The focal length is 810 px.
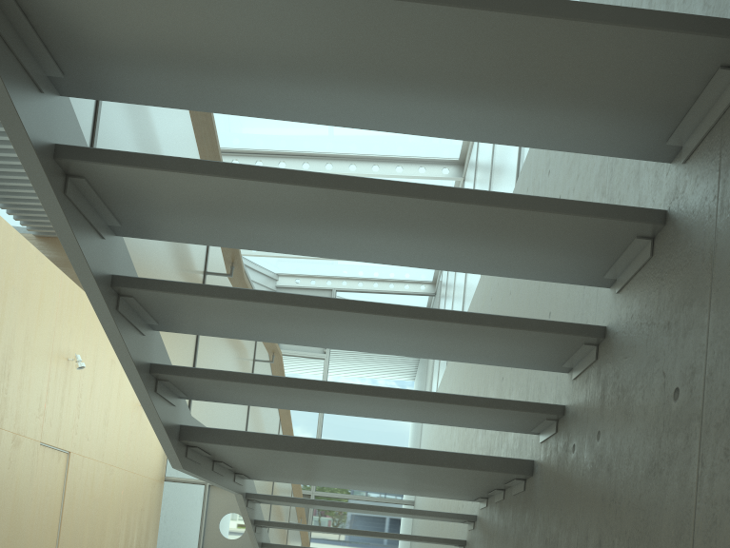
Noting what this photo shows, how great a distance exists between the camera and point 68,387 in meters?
10.4

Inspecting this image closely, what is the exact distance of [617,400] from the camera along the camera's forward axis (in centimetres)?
225

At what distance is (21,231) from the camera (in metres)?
13.3

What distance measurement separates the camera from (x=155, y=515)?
1432 cm

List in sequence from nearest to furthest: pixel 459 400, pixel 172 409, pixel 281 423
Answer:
pixel 459 400
pixel 172 409
pixel 281 423

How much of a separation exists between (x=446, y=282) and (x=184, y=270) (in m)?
9.22

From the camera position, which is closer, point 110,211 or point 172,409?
point 110,211

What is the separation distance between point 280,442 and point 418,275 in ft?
40.8

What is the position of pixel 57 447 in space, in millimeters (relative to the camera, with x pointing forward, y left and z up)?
(10039, 3831, -2124)

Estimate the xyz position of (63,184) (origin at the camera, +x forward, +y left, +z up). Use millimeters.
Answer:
(2216, 759, 210)

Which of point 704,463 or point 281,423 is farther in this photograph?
point 281,423

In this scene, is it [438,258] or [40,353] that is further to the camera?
[40,353]

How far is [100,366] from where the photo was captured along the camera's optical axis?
11.5 meters

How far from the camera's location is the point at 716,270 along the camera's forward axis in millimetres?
1691

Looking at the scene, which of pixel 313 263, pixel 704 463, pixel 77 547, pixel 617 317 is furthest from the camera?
pixel 313 263

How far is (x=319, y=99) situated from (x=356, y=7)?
35cm

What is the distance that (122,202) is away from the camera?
7.74ft

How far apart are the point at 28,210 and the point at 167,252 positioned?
9.97 meters

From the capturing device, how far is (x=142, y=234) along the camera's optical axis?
8.44ft

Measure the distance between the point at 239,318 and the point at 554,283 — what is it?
143 cm

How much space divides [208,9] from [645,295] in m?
1.22

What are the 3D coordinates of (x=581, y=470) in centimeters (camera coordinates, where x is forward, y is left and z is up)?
(252, -70, -61)

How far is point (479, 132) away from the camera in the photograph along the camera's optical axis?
2.12m
